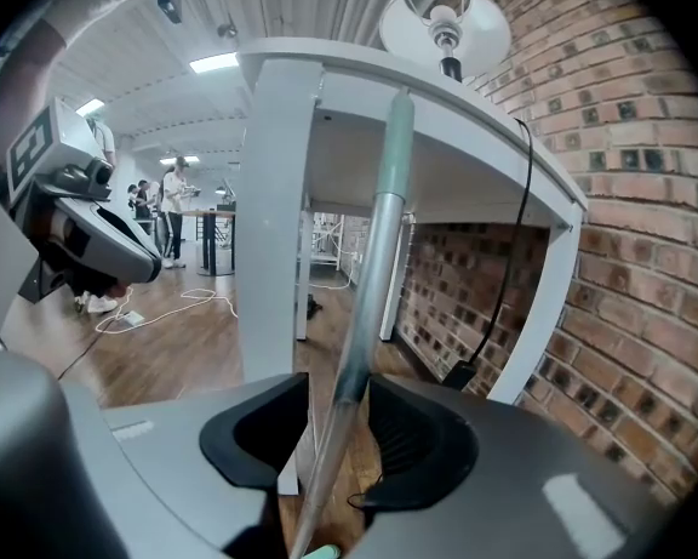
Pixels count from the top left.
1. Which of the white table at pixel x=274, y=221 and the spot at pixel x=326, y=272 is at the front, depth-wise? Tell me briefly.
The white table at pixel x=274, y=221 is closer.
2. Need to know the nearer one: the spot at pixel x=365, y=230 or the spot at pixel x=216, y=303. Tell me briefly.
The spot at pixel x=216, y=303, it seems.
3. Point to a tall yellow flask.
This image doesn't seem to have a tall yellow flask in it.
